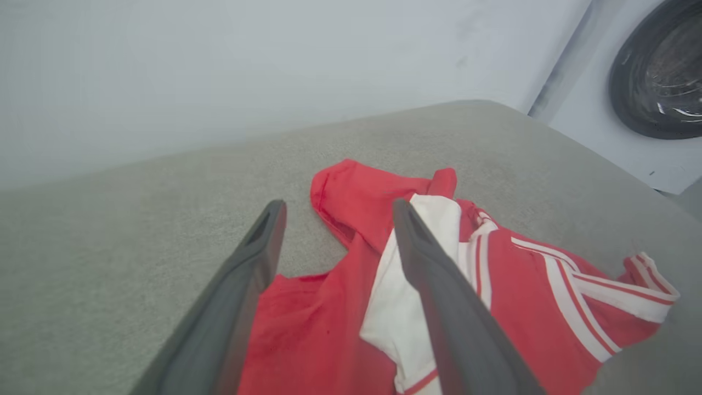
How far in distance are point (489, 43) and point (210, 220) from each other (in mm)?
818

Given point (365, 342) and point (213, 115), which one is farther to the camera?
point (213, 115)

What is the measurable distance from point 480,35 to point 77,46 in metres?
0.833

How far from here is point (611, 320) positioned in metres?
0.185

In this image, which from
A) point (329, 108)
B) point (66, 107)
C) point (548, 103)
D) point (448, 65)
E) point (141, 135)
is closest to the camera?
point (66, 107)

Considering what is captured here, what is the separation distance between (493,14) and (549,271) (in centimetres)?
72.0

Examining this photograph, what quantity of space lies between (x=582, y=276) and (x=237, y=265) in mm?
259

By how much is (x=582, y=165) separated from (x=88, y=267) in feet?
2.102

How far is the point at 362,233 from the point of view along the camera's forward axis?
0.230 meters

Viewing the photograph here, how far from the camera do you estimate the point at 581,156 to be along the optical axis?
0.441 meters

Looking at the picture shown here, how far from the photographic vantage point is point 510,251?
0.721 feet

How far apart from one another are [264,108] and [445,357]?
22.44 inches

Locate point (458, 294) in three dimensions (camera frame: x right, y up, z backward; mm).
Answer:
(28, -27, -67)

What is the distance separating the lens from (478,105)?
556 mm

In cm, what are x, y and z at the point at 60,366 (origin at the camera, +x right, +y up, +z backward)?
(-19.4, -12.1, -16.5)

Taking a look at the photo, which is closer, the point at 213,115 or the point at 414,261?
the point at 414,261

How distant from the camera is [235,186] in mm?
306

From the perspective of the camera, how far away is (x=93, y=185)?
0.983 ft

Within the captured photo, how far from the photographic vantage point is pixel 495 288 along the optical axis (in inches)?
8.02

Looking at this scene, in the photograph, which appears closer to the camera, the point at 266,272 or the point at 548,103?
the point at 266,272

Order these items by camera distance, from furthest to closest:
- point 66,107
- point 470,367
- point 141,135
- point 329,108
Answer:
point 329,108
point 141,135
point 66,107
point 470,367

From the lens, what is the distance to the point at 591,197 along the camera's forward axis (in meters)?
0.358

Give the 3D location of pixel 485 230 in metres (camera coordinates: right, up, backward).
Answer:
(0.124, -0.039, -0.241)
